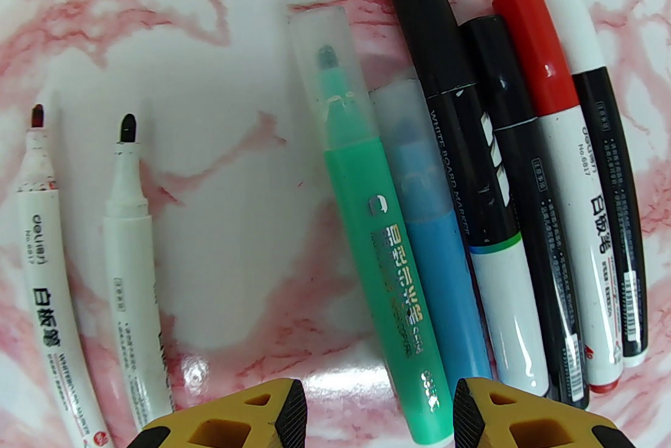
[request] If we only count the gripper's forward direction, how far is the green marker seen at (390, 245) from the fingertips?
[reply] 2.4 cm
